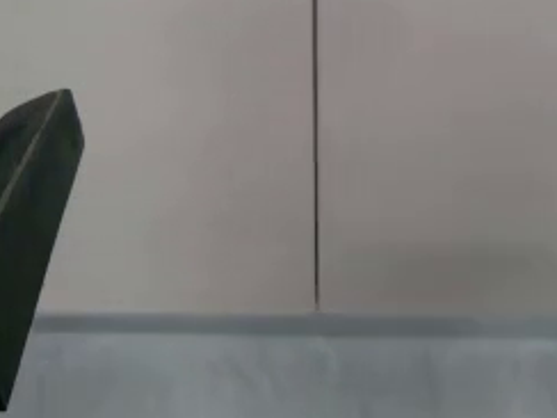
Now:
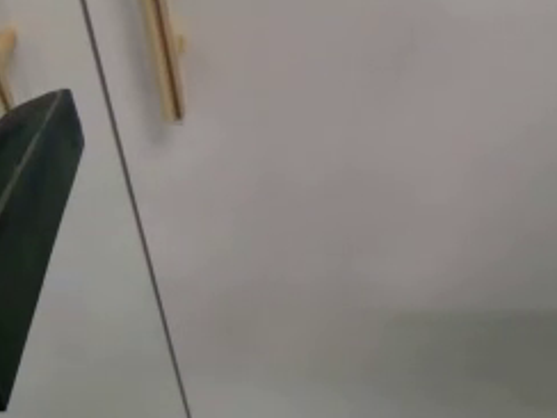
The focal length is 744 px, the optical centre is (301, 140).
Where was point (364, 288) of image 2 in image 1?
[506, 91]
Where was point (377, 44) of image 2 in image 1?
out of view
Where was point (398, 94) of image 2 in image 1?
out of view
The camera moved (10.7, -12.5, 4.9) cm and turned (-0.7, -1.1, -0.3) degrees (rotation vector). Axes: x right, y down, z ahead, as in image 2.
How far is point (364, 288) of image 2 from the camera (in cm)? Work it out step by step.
In image 1: (506, 91)
Lens distortion: small
Corrected for the turn = (506, 91) rotated by (0.7, 1.1, 0.3) degrees = (522, 83)
Disparity in y = 83 - 288 = -205 px
Pixels from centre = 83 - 140 = -57 px
Depth = (focal length × move down - pixels from centre × move ahead) / disparity = (744 × (-12.5) - (-57) × 4.9) / (-205) = (-9300 - (-279.3)) / (-205) = -9020.7 / (-205) = 44.0 cm
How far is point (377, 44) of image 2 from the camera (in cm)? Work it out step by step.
In image 1: out of view, so can't triangulate
Depth ≈ 30.6 cm
